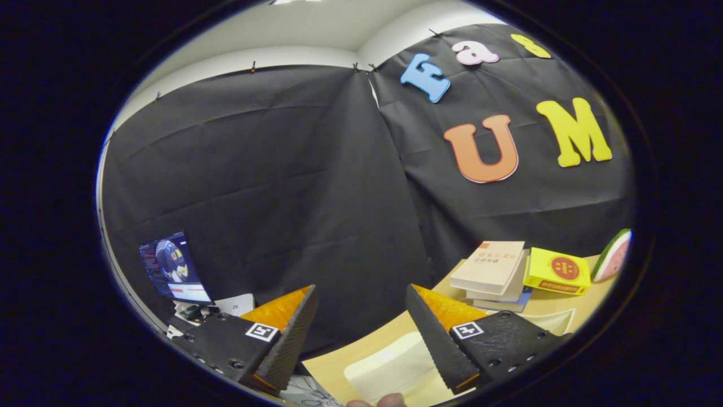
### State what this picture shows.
A fisheye view shows two gripper jaws in front of a table with stacked books and a yellow box, with colourful letters on a black cloth backdrop.

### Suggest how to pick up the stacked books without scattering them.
Lift one at a time, starting from the top.

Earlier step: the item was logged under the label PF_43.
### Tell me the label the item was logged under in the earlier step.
The item was logged under the label PF_43.

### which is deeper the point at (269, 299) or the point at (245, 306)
The point at (269, 299).

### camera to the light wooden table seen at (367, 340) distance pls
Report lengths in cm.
Approx. 37.3 cm.

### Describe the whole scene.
Two dark gripper jaws with orange inner parts and printed markers reach in over a light wooden table. A stack of books, a yellow box and other items sit on the right, while a lit screen stands on the left. Black cloth hangs behind, with large colourful letters on its right side.

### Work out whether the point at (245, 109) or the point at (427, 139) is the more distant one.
The point at (427, 139).

